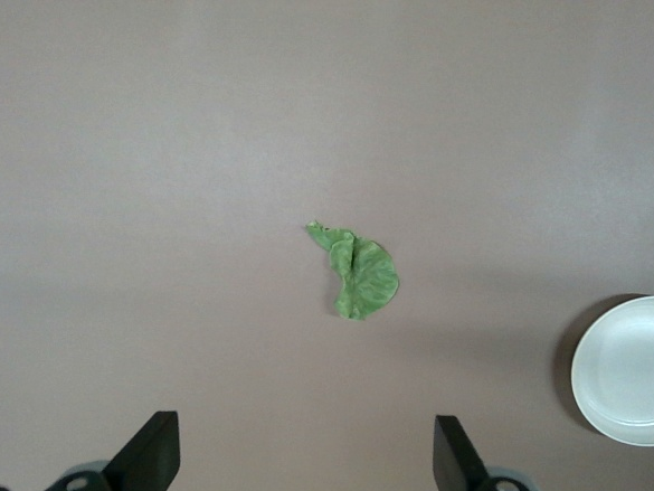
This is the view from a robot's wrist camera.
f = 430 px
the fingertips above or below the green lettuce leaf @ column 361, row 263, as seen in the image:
below
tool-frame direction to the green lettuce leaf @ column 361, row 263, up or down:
up
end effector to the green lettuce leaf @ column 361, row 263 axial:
411 millimeters
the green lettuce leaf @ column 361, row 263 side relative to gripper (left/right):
right
